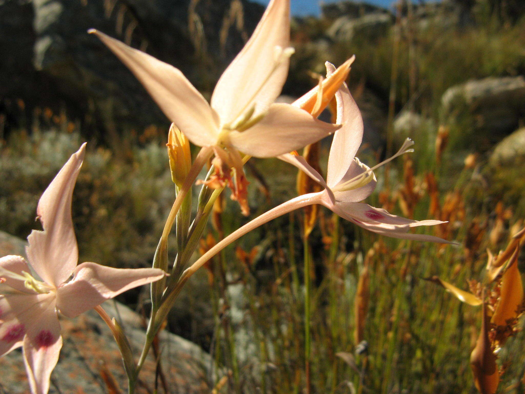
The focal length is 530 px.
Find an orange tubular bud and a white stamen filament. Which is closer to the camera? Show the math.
Orange tubular bud: at (310, 185), depth ≈ 21.1 cm
White stamen filament: at (241, 114), depth ≈ 12.2 cm
Compare the depths: 12.2 < 21.1
Closer to the camera: white stamen filament
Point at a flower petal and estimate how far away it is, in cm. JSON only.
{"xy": [56, 226], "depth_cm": 12.9}
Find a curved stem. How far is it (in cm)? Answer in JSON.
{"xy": [229, 240], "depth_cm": 13.7}
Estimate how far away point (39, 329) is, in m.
0.131
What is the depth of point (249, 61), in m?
0.121
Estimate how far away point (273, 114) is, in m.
0.117
